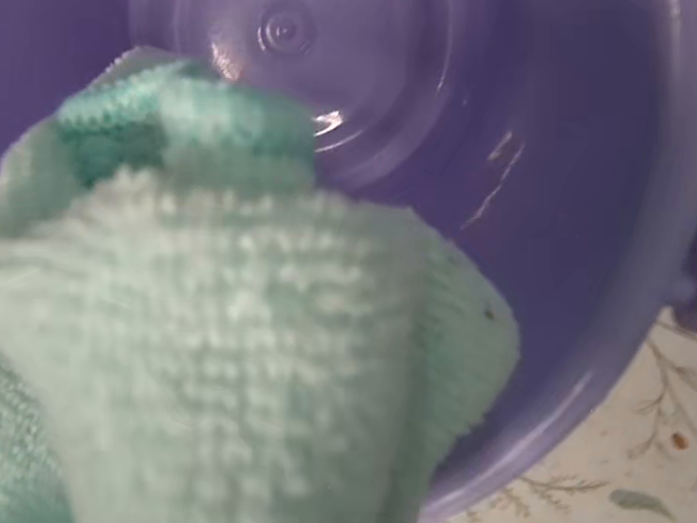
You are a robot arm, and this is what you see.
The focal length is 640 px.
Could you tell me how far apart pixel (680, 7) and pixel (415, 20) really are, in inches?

5.2 inches

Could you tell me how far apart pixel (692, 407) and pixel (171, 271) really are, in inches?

13.7 inches

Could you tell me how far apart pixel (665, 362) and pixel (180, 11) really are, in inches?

11.0 inches

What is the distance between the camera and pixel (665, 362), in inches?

13.7 inches

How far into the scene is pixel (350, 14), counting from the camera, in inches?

9.6 inches

